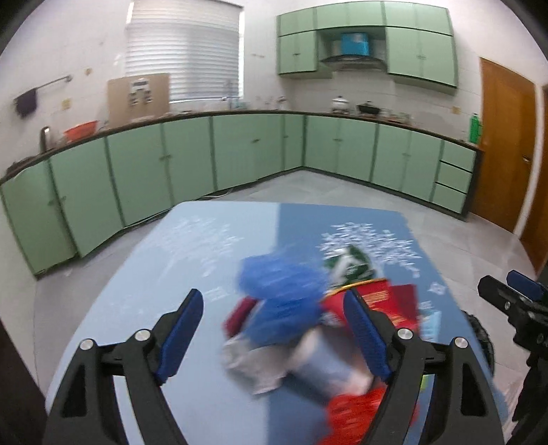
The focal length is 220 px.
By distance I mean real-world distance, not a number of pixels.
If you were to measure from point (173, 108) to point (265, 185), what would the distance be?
118.7 centimetres

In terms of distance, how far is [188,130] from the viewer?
57.85 inches

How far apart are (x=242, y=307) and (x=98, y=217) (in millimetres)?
1463

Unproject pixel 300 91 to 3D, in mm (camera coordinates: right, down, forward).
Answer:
(403, -1992, 2837)

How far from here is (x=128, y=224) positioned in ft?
4.39

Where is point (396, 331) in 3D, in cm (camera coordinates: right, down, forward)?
(4.9, 4.3, 6.7)

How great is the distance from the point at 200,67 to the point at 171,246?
223.7 centimetres

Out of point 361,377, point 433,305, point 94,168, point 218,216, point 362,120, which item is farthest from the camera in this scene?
point 362,120

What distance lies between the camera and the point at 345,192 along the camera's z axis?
6.786 ft

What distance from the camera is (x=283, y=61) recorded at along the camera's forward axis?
2.37 m

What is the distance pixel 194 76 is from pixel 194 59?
204 millimetres

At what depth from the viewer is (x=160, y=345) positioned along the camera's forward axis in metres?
0.06

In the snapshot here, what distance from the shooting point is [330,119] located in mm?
2246

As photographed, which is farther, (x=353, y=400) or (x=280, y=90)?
(x=280, y=90)

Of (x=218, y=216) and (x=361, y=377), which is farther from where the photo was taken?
(x=218, y=216)

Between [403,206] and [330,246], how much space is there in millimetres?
1852

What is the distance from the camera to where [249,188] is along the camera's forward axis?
2095 millimetres

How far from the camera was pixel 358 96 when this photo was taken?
2320 millimetres

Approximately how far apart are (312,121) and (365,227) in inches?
92.70

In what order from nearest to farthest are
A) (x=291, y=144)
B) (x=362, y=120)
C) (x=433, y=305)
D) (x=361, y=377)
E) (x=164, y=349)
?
(x=164, y=349), (x=361, y=377), (x=433, y=305), (x=362, y=120), (x=291, y=144)

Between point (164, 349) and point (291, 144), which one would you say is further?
point (291, 144)

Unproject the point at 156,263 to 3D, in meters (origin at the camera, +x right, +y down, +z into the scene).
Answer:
(-0.199, 0.067, 0.323)

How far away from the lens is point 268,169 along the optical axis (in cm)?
228.4
